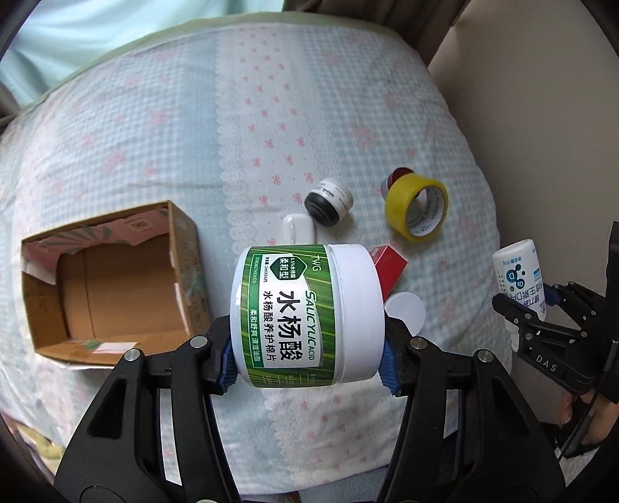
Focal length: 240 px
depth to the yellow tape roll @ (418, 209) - 0.368m
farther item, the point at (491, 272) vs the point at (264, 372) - The point at (491, 272)
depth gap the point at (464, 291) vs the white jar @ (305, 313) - 0.277m
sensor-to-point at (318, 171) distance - 0.350m
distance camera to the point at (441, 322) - 0.337m
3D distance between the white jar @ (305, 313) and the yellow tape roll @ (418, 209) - 0.351m
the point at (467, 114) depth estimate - 0.537m
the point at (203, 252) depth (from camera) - 0.305m
